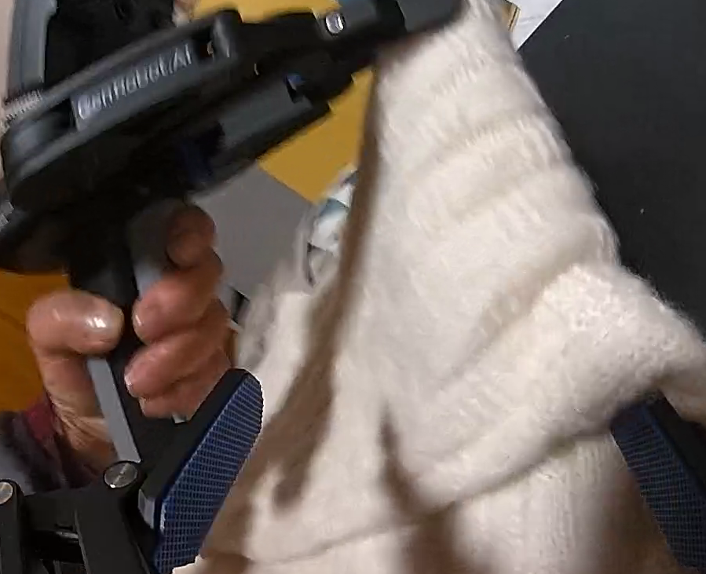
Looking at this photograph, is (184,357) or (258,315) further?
(258,315)

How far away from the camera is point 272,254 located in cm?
113.3

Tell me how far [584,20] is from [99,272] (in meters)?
0.27

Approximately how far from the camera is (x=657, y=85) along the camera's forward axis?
15.1cm

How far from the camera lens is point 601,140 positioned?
173 millimetres

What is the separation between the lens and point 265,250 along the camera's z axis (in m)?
1.13

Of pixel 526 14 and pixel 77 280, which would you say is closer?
pixel 77 280

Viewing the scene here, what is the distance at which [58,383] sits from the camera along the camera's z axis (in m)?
0.16

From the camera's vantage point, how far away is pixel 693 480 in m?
0.06

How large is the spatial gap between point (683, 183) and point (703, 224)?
0.02 metres

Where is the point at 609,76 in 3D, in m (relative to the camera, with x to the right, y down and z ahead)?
(0.113, -0.094, 0.180)

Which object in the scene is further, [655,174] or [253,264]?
[253,264]

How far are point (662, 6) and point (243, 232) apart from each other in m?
1.04

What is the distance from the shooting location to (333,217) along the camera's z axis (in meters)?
0.84

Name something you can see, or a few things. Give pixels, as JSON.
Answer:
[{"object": "fluffy white knitted sweater", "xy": [479, 268]}]

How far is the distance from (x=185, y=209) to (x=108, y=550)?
0.396 feet

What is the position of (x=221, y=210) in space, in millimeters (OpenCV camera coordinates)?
(-313, -172, 1100)

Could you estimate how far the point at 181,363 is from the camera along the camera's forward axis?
0.524ft
